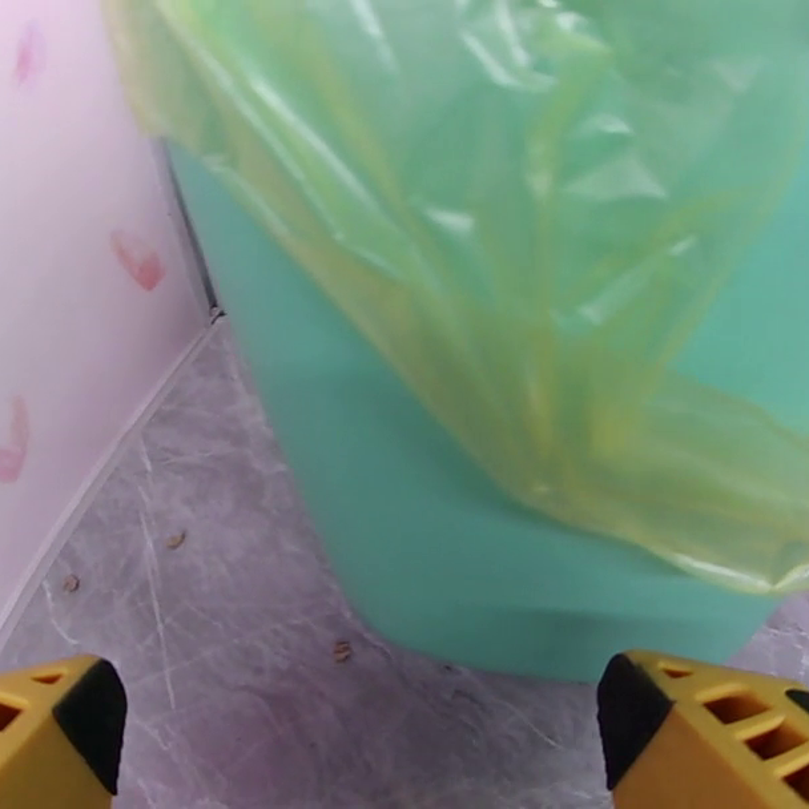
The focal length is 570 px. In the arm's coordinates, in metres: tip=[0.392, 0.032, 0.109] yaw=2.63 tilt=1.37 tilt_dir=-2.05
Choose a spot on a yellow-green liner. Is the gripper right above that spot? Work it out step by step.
Yellow-green liner: pixel (592, 266)
Where the gripper would land: (415, 799)
Offset right in the picture: about 0.033 m
Offset up in the picture: about 0.017 m
Picture right, in the arm's axes = (cos(yaw), sin(yaw)) = (cos(2.63), sin(2.63)) = (-0.872, 0.490)
Picture up, in the arm's axes = (-sin(yaw), cos(yaw)) = (-0.490, -0.872)
Move = offset right * picture right + offset up * picture up = 0.033 * (-0.872, 0.490) + 0.017 * (-0.490, -0.872) = (-0.037, 0.001) m
Target = tip + move = (0.392, 0.032) + (-0.037, 0.001) = (0.355, 0.033) m
Distance to move = sqrt((-0.037)^2 + 0.001^2) = 0.037 m
Lined up (within 0.02 m)? 0.037 >= 0.02, so no
